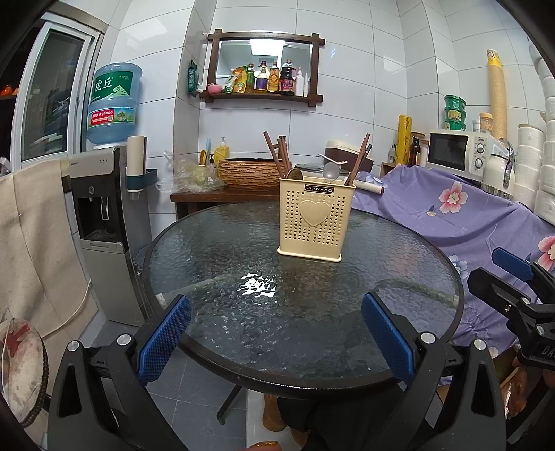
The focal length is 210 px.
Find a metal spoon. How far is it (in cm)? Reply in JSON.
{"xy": [330, 171], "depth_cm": 41.9}
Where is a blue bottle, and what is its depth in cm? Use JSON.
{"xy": [116, 118], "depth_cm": 61.7}
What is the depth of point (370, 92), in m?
1.164
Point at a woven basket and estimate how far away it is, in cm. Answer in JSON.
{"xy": [259, 174], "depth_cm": 94.7}
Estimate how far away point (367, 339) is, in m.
0.236
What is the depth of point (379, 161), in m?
1.367
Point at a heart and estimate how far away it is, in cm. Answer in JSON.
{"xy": [315, 213], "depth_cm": 39.4}
